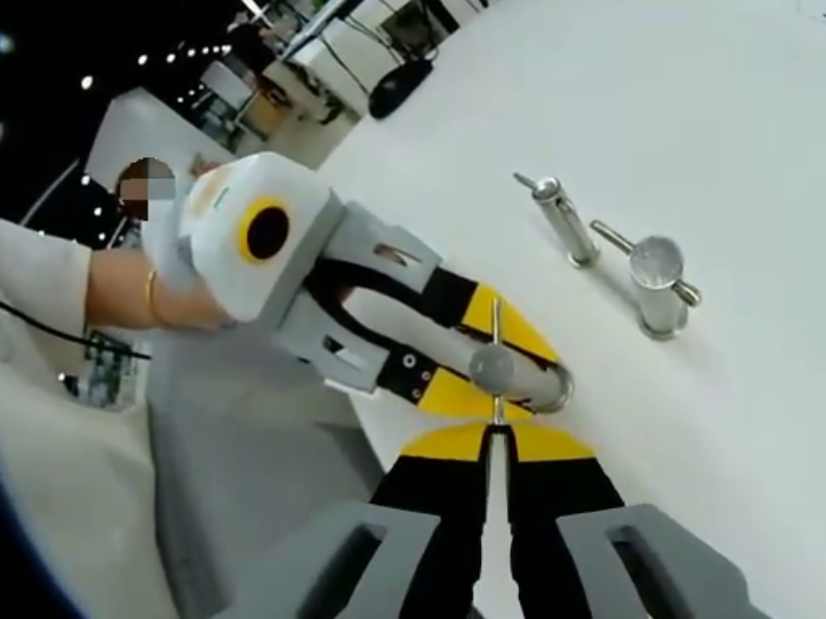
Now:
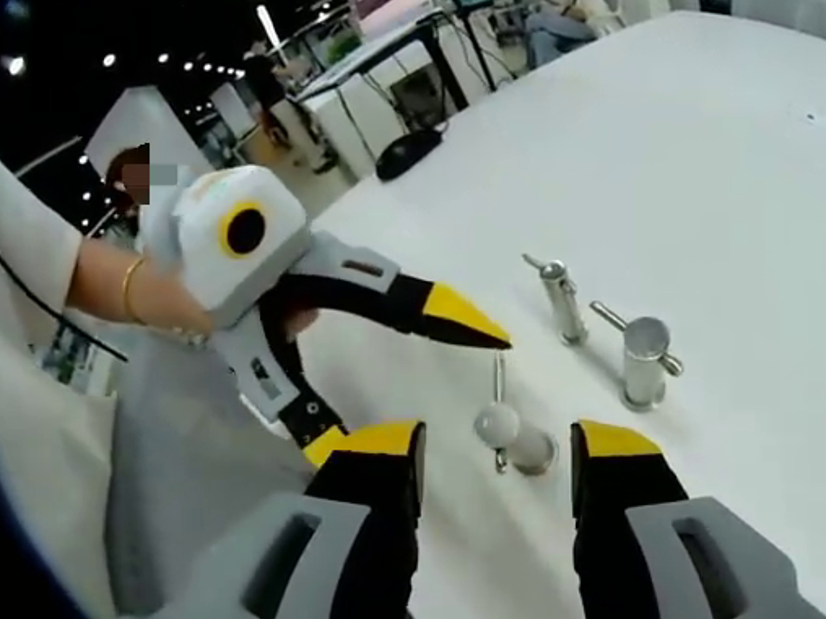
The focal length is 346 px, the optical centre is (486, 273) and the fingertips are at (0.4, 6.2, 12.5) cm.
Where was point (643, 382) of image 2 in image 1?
[658, 313]
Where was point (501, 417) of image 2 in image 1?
[496, 360]
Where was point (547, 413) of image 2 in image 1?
[559, 344]
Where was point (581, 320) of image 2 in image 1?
[589, 240]
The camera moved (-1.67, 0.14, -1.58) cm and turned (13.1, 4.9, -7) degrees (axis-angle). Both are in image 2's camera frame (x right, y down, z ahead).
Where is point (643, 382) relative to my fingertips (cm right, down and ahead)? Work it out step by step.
In image 1: (658, 313)
Lens distortion: too large to triangulate
Estimated depth ≈ 13.6 cm
Right of the camera ≈ 6.9 cm
Down from the camera ≈ 4.8 cm
From the fingertips = (right, down, depth) - fingertips = (6.9, 4.8, 13.6) - (0.4, 6.2, 12.5) = (6.5, -1.4, 1.1) cm
Between the fingers? no
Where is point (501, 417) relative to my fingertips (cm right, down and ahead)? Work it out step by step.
In image 1: (496, 360)
Lens distortion: small
With the camera's turn undone = (496, 360) rotated by (-13.1, -4.9, 7) degrees = (449, 450)
Disparity in x = 449 - 501 = -52 px
Pixels from centre = 449 - 486 = -37 px
Depth = (focal length * move right - pixels from centre * move ahead) / disparity = (346 * (-1.67) - (-37) * (-1.58)) / (-52) = (-577.82 - 58.46) / (-52) = -636.28 / (-52) = 12.2 cm
Right of the camera ≈ 0.6 cm
Down from the camera ≈ 5.4 cm
From the fingertips = (right, down, depth) - fingertips = (0.6, 5.4, 12.2) - (0.4, 6.2, 12.5) = (0.2, -0.8, -0.3) cm
Between the fingers? yes
